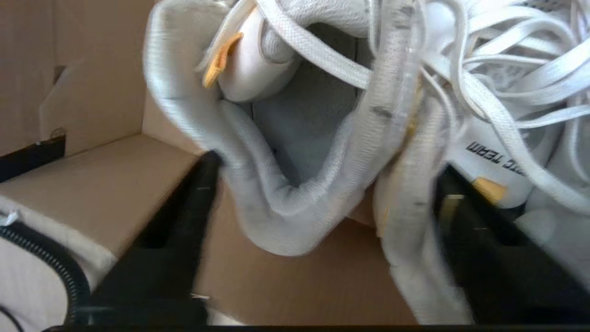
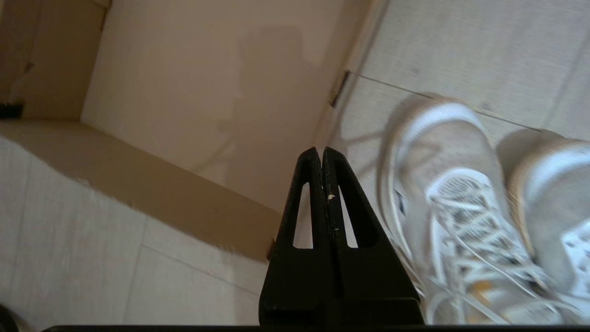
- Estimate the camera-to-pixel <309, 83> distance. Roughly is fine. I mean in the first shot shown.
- 16cm
